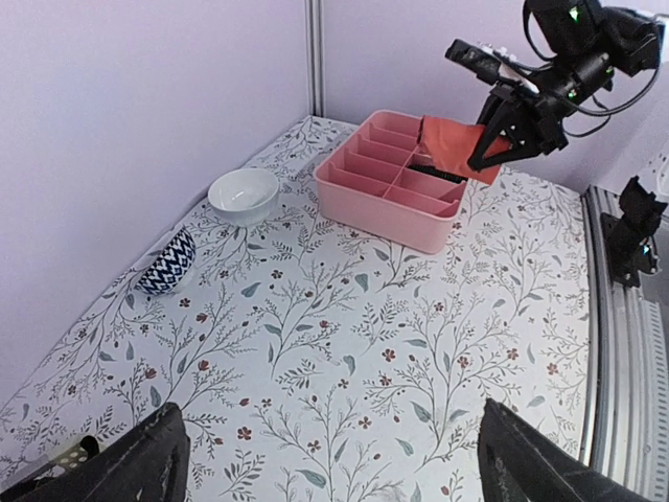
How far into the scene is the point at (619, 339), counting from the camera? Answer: I'd estimate 41.3 cm.
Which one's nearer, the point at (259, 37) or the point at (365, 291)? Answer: The point at (365, 291) sits closer.
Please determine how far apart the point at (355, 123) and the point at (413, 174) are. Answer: Best guess: 39.3 cm.
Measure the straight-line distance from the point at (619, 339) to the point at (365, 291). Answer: Around 41.3 cm.
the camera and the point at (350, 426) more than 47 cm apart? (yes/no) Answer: no
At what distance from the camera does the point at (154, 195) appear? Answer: Its depth is about 54.0 cm.
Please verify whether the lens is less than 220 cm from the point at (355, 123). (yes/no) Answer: yes
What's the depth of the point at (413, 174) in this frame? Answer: Around 59.2 cm.
